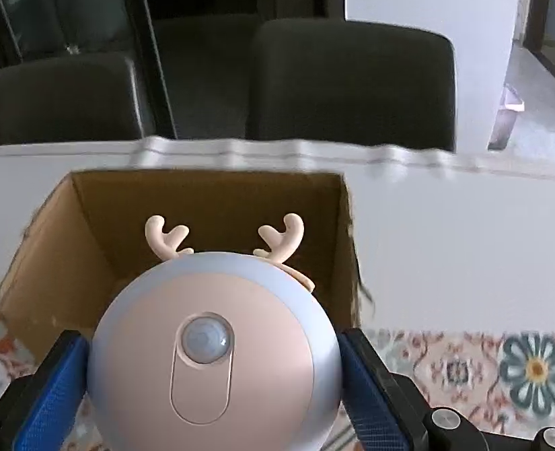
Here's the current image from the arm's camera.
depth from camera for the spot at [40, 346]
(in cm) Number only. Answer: 26.0
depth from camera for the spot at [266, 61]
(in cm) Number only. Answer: 71.0
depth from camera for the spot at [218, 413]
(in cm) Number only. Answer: 8.7
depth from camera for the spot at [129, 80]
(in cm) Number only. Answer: 62.5
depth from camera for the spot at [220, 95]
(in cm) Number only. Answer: 217.0
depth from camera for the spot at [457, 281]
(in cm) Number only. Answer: 41.8
